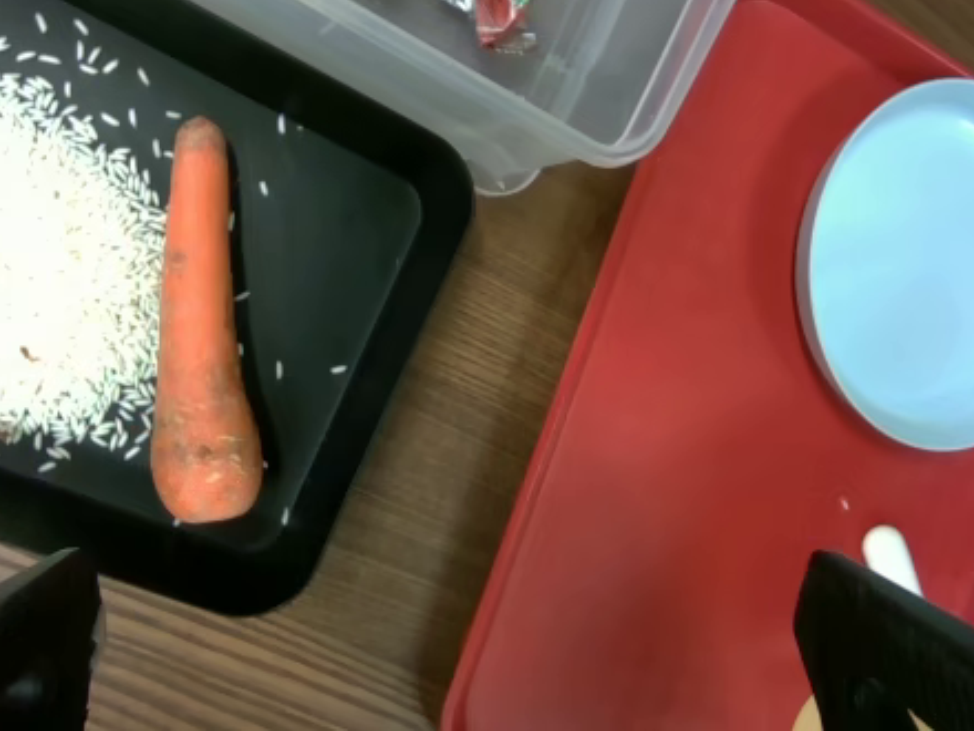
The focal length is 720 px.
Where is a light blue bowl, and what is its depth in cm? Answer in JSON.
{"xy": [944, 240], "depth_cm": 37.7}
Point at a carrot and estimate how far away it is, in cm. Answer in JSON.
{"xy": [204, 428], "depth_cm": 24.7}
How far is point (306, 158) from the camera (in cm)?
28.6
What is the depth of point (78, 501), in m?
0.27
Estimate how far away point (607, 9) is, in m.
0.31
